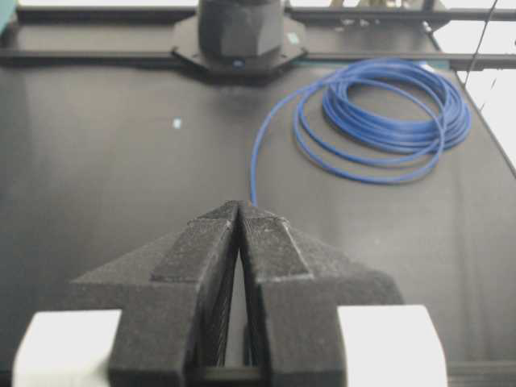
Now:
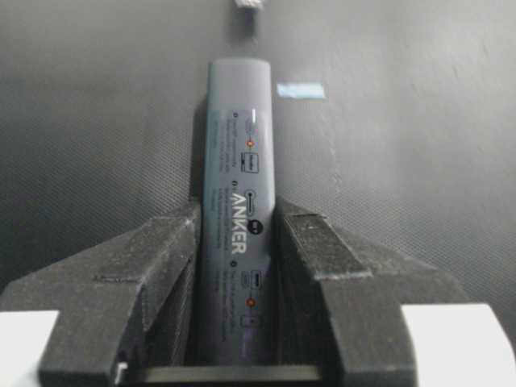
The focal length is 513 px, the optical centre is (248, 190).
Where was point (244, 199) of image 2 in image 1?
out of view
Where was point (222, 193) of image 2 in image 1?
out of view
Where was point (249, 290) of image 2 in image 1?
out of view
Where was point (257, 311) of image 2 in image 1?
out of view
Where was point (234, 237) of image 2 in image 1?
out of view
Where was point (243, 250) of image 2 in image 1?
out of view
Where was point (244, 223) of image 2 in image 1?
out of view
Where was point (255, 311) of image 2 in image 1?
out of view
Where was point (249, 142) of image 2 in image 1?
out of view
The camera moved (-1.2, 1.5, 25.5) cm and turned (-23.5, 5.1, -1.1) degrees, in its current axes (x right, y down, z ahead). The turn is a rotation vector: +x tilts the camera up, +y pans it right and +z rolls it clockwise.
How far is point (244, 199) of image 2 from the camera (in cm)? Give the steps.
Match in image 1: out of view, so can't triangulate
Depth by eye ≈ 14.7 cm
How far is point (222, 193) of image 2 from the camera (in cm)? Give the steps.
Match in image 1: out of view, so can't triangulate
Depth by eye ≈ 14.8 cm
